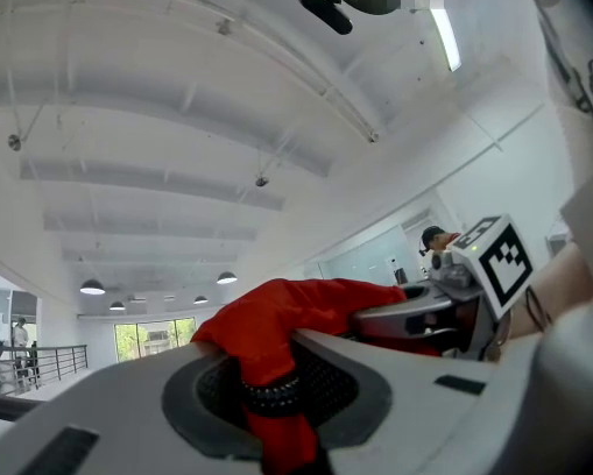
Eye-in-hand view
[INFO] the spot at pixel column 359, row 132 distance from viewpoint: 261 cm
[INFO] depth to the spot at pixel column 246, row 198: 373 cm
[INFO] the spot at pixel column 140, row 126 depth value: 156 cm
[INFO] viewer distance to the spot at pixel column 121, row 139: 155 cm
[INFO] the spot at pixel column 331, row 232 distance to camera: 354 cm
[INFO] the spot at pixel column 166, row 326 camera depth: 510 cm
